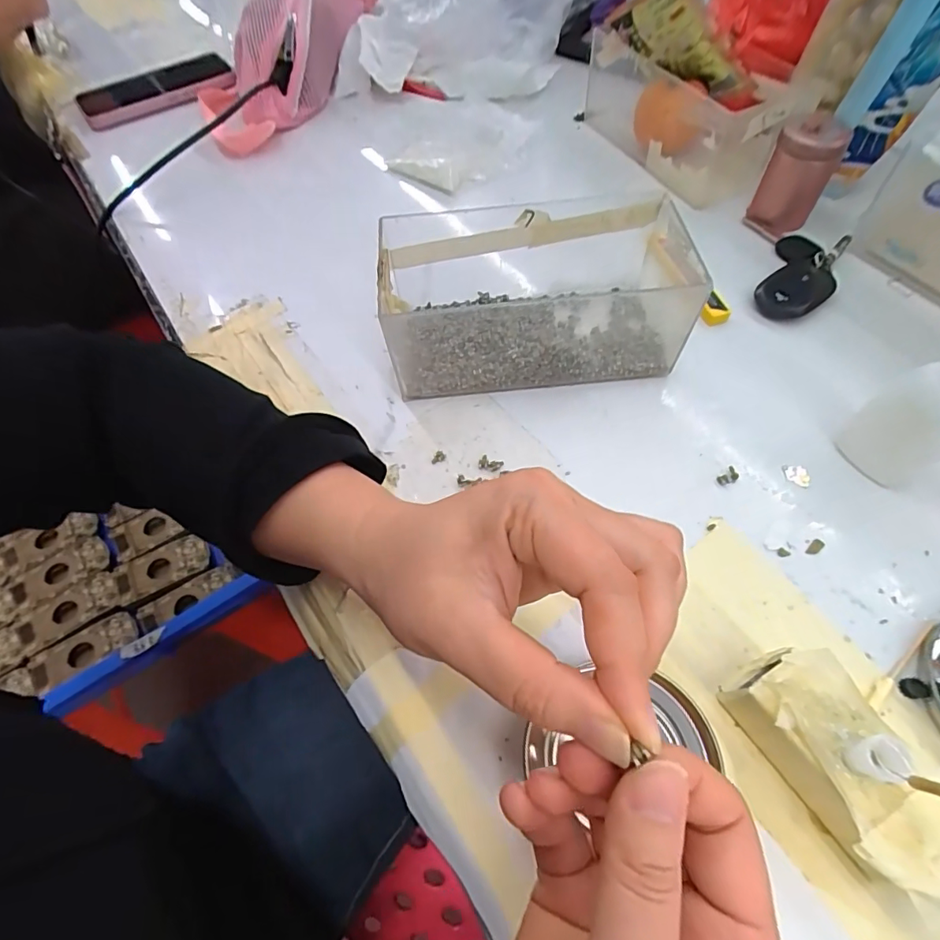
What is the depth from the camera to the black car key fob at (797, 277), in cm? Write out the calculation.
Opposite edges: (756, 307), (852, 238)
True span across the line of sight ≈ 8.4 cm
Span in the image = sqrt((852 - 756)^2 + (307 - 238)^2) = 118 px
Focal length ≈ 510 px
Distance = focal length * true span / span in the image = 510 * 8.4 / 118 = 36.3 cm
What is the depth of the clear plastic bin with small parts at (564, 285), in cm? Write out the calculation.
Opposite edges: (378, 310), (712, 279)
True span across the line of sight ≈ 21.4 cm
Span in the image = sqrt((712 - 378)^2 + (310 - 279)^2) = 335 px
Distance = focal length * true span / span in the image = 510 * 21.4 / 335 = 32.6 cm
